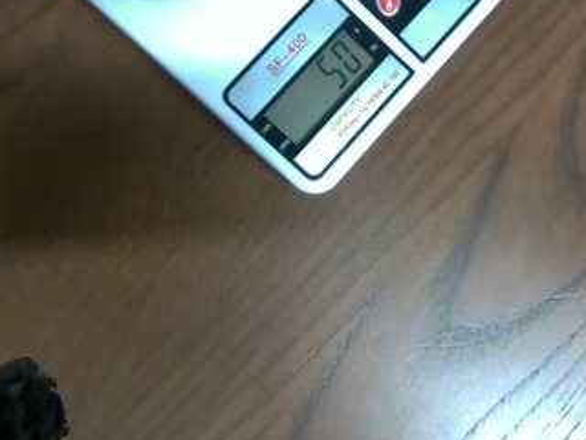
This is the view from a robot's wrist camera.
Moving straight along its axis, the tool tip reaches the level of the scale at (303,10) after 198 mm.
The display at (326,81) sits 261 mm from the camera.
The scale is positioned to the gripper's left.
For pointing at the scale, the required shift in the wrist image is up.
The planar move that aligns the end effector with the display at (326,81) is 6 mm to the left and 1 mm up.
